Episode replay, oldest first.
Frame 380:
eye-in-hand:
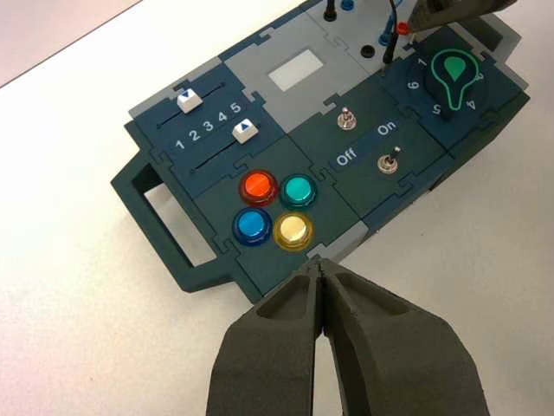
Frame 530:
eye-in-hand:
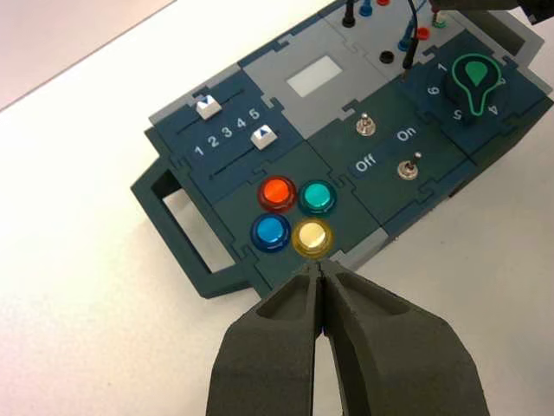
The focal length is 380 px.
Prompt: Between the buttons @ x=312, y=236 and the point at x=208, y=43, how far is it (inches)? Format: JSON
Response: {"value_in": 12.6}

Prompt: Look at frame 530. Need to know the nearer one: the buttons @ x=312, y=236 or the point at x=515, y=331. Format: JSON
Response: {"value": "buttons @ x=312, y=236"}

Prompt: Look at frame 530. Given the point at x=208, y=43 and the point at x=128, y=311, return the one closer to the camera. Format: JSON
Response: {"value": "point at x=128, y=311"}

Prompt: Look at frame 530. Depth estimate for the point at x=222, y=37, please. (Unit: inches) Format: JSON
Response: {"value_in": 19.0}

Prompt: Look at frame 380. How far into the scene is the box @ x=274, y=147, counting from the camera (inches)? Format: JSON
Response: {"value_in": 12.8}

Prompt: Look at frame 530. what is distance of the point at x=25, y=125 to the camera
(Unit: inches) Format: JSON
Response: {"value_in": 18.2}

